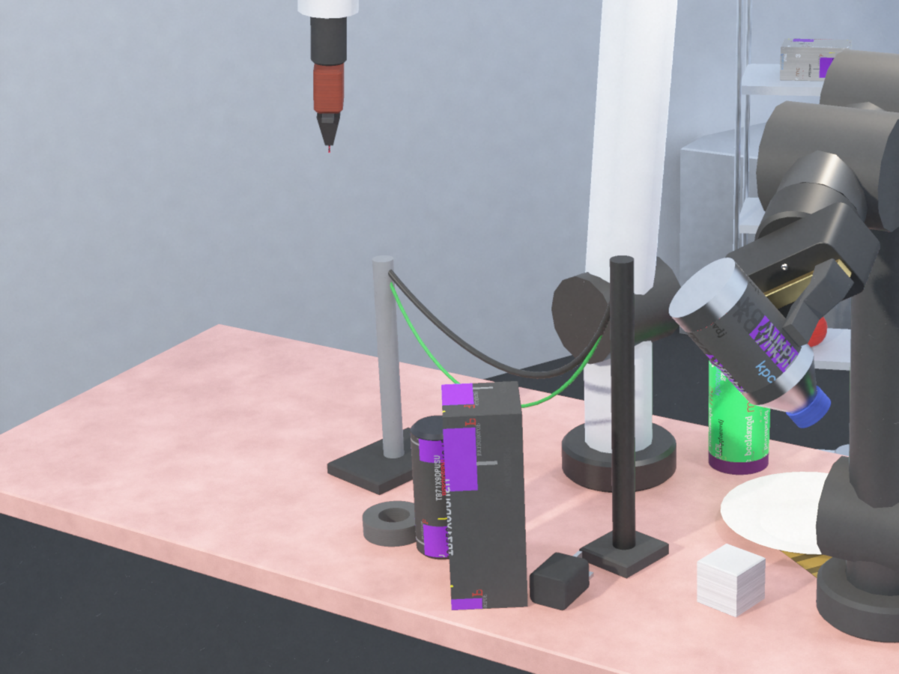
Could you tell me how far apart the block at pixel column 730, row 580 and the box at pixel column 485, row 495 really are?

0.23 m

The block at pixel column 730, row 580 or the bottle at pixel column 749, row 341: which one is farther away from the camera?

the block

what is distance of the box at pixel column 485, row 495 to the camera

1.68 m

